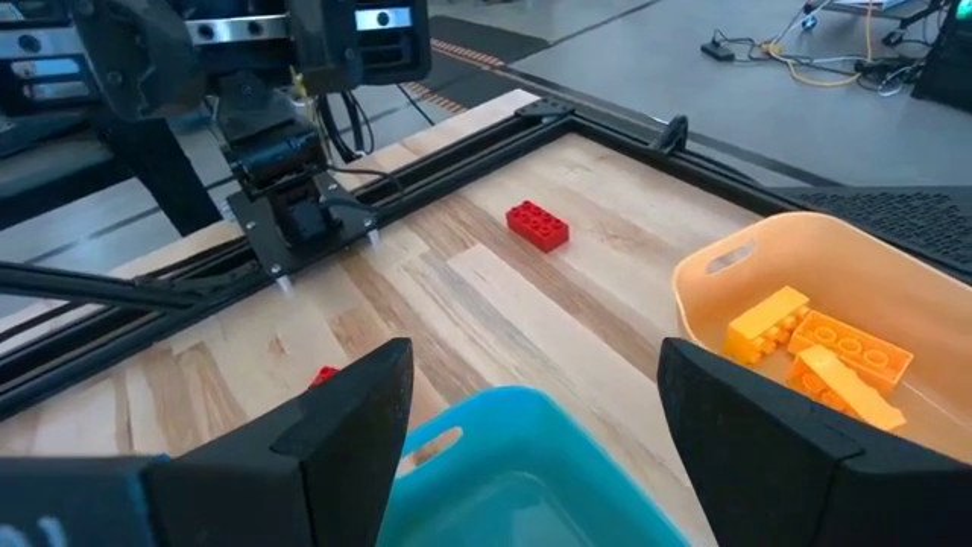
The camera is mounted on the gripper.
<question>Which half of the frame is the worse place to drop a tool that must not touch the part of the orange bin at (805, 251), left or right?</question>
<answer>Right</answer>
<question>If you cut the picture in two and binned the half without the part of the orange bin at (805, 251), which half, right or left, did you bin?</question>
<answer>Left</answer>
